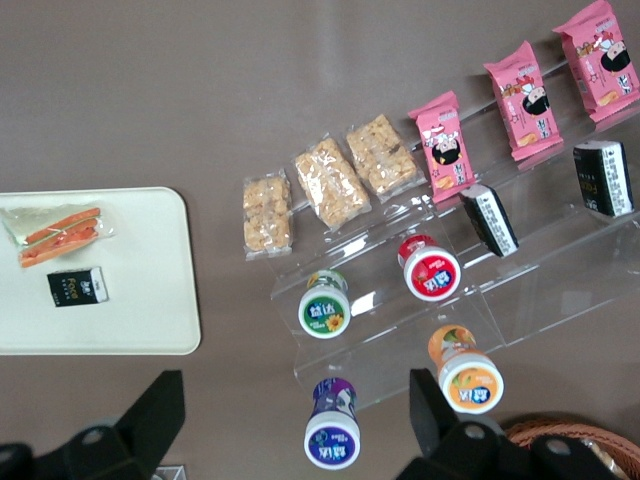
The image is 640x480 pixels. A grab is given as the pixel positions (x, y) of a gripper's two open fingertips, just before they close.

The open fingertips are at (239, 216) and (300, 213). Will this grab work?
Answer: Yes

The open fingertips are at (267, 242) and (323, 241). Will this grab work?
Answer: No

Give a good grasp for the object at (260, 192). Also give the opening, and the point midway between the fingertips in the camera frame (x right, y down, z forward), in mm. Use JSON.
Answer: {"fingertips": [[239, 218], [299, 212]], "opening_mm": 85, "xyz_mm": [-76, -35, 536]}

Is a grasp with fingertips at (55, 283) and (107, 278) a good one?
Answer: Yes

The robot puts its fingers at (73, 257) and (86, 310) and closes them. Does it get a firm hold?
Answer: No

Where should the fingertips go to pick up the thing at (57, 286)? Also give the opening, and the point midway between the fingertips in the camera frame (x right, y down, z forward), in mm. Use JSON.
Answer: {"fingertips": [[53, 269], [108, 279]], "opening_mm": 90, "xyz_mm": [-380, 53, 596]}

